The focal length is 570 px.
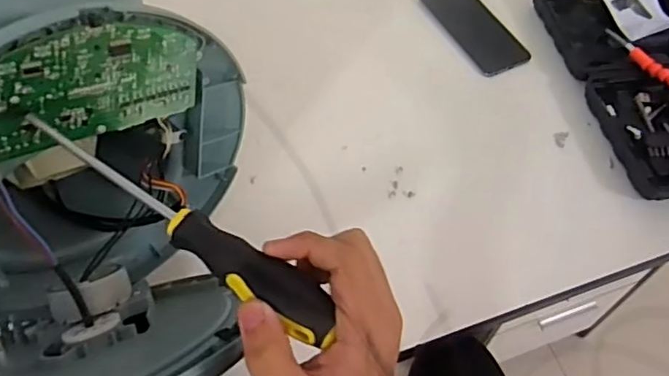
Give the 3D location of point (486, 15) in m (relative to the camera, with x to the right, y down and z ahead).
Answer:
(0.199, -0.226, 0.709)

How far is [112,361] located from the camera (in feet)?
1.278

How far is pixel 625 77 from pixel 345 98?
0.338 meters

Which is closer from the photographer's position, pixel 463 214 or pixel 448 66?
pixel 463 214

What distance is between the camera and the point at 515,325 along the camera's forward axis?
93.5cm

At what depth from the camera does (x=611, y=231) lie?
1.812 feet

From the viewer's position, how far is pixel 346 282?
305 millimetres

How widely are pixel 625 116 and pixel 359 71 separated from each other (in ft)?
1.038

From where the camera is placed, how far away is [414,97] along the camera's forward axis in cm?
64.0

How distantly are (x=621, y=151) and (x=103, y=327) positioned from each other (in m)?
0.516

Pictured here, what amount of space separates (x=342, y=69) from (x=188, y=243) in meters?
0.406

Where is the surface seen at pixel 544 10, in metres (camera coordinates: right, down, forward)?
(0.275, -0.232, 0.696)

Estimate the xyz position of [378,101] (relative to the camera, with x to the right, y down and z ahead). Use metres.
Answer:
(0.052, -0.098, 0.637)

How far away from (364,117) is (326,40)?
0.483 ft

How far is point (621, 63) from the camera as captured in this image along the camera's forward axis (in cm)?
63.7

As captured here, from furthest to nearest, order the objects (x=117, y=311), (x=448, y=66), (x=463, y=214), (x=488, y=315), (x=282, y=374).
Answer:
(x=448, y=66) → (x=463, y=214) → (x=488, y=315) → (x=117, y=311) → (x=282, y=374)

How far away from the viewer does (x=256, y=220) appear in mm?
555

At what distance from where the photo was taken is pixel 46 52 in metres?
0.358

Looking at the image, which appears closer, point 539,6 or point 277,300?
point 277,300

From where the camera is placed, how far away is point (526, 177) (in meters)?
0.576

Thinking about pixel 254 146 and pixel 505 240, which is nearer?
pixel 505 240

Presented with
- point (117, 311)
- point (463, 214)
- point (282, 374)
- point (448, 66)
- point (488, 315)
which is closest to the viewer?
point (282, 374)

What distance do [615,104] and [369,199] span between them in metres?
0.317
